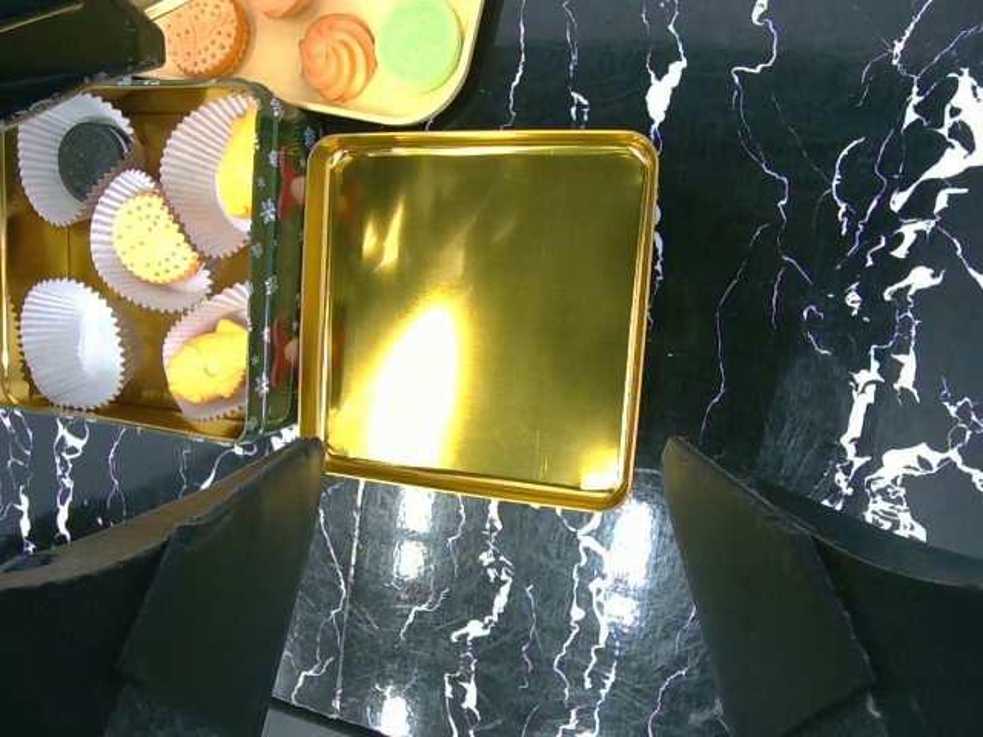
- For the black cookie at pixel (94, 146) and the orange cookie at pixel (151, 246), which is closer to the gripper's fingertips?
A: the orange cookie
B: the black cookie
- A
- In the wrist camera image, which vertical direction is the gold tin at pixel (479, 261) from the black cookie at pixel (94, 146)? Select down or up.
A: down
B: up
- A
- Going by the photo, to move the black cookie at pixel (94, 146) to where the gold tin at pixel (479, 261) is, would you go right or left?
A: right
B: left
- A
